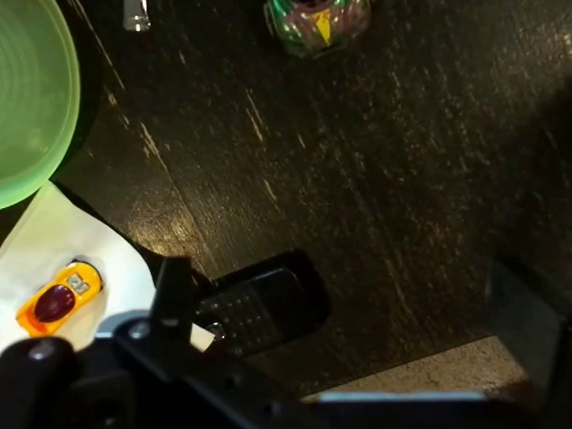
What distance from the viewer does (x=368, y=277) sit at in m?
0.38

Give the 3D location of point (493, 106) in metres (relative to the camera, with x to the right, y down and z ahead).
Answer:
(0.123, -0.064, 0.339)

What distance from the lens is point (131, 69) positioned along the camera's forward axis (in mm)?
349

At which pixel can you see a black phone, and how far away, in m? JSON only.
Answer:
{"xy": [272, 303], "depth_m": 0.382}

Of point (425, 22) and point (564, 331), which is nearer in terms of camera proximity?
point (564, 331)

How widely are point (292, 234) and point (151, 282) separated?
108 mm

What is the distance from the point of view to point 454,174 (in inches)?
13.88

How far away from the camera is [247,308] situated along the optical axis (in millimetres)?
384

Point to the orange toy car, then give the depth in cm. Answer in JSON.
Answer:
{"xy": [62, 300], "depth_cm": 38.6}

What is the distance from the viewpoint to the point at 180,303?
0.417ft

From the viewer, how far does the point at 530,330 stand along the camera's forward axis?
0.466 ft

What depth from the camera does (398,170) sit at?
1.163 feet

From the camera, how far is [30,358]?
0.328ft

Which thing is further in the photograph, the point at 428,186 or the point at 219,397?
the point at 428,186

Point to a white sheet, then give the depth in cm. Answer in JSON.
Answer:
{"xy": [122, 265], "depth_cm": 38.8}

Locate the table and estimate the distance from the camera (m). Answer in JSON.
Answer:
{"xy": [392, 161], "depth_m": 0.353}

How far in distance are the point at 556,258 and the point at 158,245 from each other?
26.1cm

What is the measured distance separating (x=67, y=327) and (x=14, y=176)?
4.71 inches

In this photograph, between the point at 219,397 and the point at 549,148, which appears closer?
the point at 219,397

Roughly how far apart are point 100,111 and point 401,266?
227 mm

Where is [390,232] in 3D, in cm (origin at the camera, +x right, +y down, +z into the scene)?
(6.8, 1.1, 36.6)
